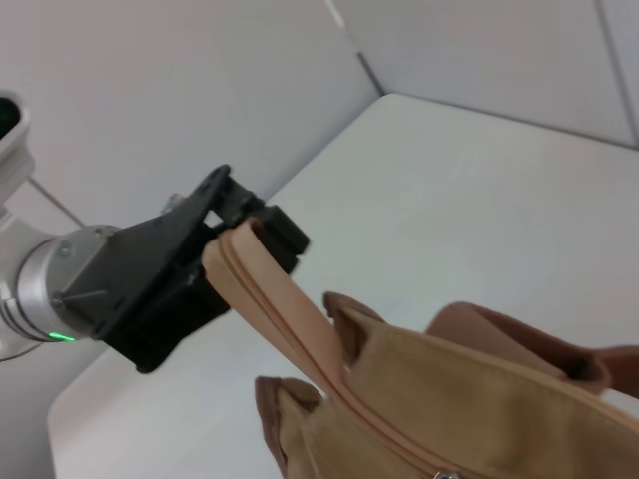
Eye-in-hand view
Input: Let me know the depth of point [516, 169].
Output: 58.0 cm.
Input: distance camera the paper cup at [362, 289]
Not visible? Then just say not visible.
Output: not visible
